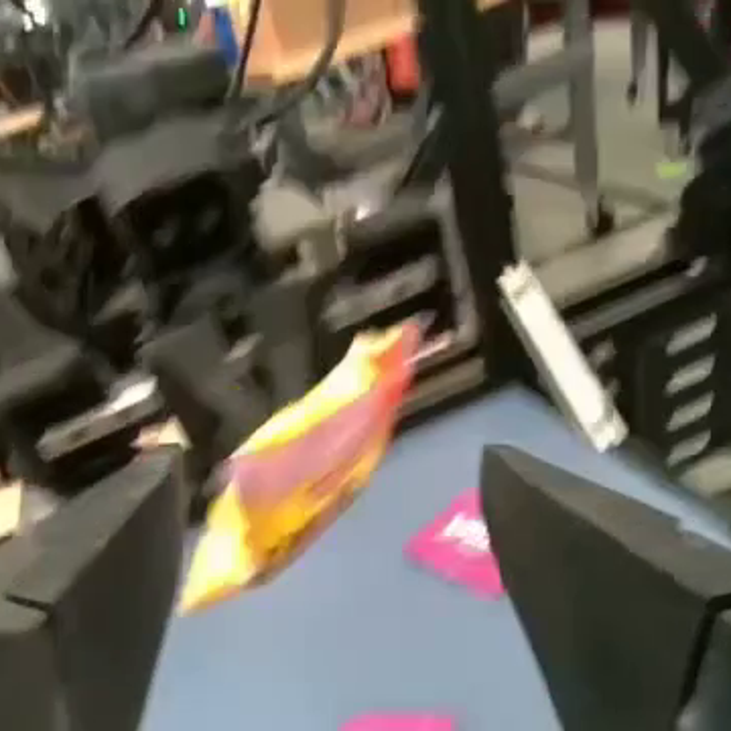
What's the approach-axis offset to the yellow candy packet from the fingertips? 1.4 inches
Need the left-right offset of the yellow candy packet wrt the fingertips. 0.2 inches to the left
